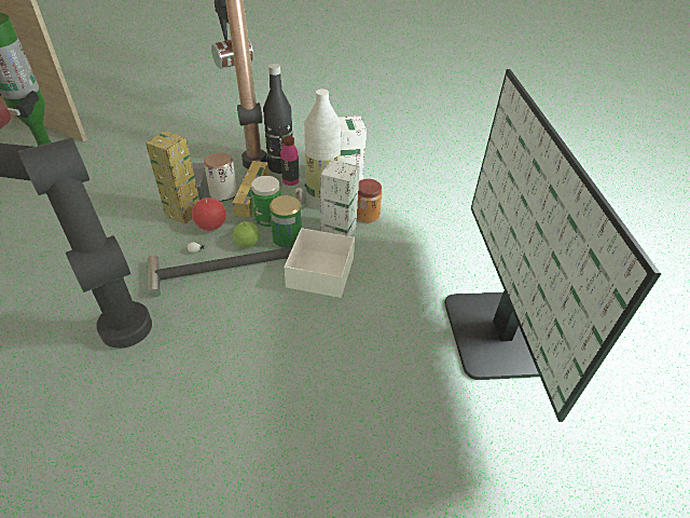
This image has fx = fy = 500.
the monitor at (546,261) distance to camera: 81.0 centimeters.
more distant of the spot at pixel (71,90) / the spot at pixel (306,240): The spot at pixel (71,90).
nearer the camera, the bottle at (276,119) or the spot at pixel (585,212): The spot at pixel (585,212).
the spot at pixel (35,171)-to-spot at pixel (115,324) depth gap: 16.7 centimeters.
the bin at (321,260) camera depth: 120.5 centimeters.
